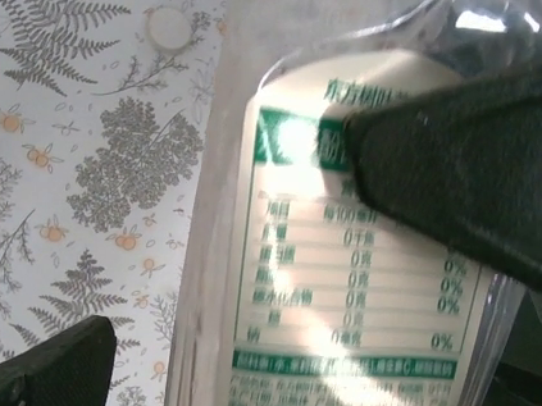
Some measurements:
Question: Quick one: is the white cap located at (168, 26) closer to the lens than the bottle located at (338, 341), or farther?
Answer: farther

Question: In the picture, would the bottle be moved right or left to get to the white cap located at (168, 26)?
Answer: left

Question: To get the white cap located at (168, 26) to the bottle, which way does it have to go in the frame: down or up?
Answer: down

